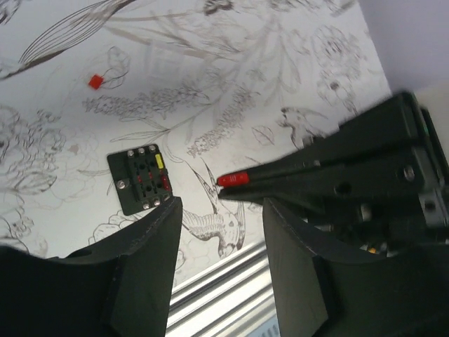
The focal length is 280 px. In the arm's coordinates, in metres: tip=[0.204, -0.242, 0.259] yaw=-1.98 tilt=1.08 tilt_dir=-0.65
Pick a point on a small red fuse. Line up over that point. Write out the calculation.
Small red fuse: at (95, 82)
Spot straight below the gripper: (147, 208)
Error right in the image ≈ -0.076 m
Error up in the image ≈ 0.169 m
Image right, in the arm's axes = (cos(yaw), sin(yaw)) = (cos(-1.98), sin(-1.98)) = (-0.398, -0.917)
Image up, in the arm's axes = (-sin(yaw), cos(yaw)) = (0.917, -0.398)
Move = error right × image right + error up × image up = -0.076 × (-0.398, -0.917) + 0.169 × (0.917, -0.398) = (0.185, 0.002) m
Goal = tip + move = (0.204, -0.242) + (0.185, 0.002) = (0.389, -0.240) m
Distance to move = √(0.185² + 0.002²) = 0.185 m
Lined up to begin with (within 0.02 m)? 0.185 ≥ 0.02, so no
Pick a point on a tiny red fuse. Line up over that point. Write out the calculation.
Tiny red fuse: at (236, 179)
Spot straight below the gripper: (147, 208)
Error right in the image ≈ 0.024 m
Error up in the image ≈ 0.016 m
Image right, in the arm's axes = (cos(yaw), sin(yaw)) = (cos(-1.98), sin(-1.98)) = (-0.398, -0.917)
Image up, in the arm's axes = (-sin(yaw), cos(yaw)) = (0.917, -0.398)
Move = error right × image right + error up × image up = 0.024 × (-0.398, -0.917) + 0.016 × (0.917, -0.398) = (0.005, -0.028) m
Goal = tip + move = (0.204, -0.242) + (0.005, -0.028) = (0.209, -0.270) m
Distance to move = √(0.005² + (-0.028)²) = 0.028 m
Lined up to begin with (within 0.02 m)? 0.028 ≥ 0.02, so no
